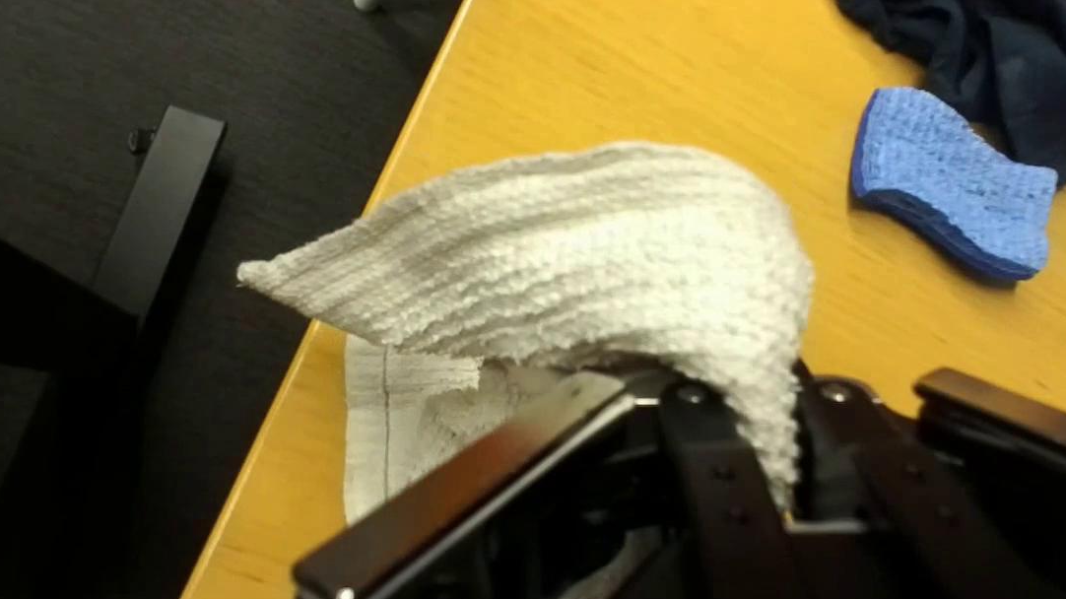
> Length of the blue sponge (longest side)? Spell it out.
eleven centimetres
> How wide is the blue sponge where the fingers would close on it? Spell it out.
six centimetres
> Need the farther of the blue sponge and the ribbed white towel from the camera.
the blue sponge
